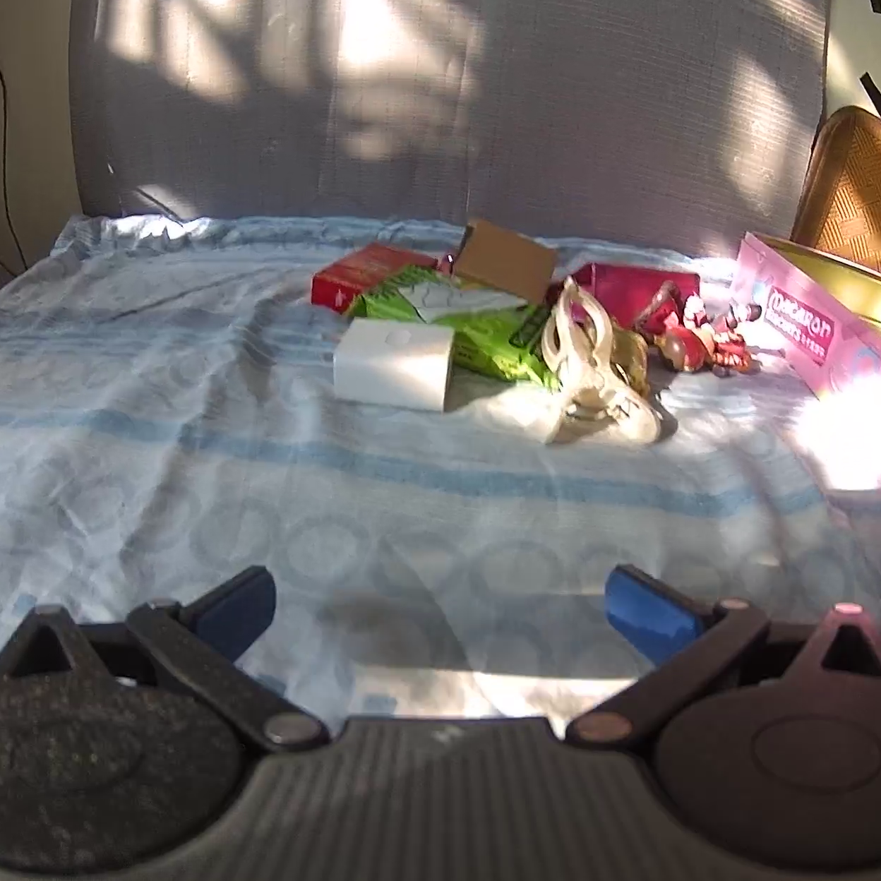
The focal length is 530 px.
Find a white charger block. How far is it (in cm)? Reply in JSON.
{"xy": [394, 373], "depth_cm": 24.3}
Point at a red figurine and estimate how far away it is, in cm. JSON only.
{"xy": [697, 342], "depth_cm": 30.5}
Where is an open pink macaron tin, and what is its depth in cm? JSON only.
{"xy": [859, 359], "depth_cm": 26.4}
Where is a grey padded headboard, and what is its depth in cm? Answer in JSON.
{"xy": [435, 105], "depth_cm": 40.3}
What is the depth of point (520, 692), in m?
0.144
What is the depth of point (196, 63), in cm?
35.9
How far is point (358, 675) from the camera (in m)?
0.145
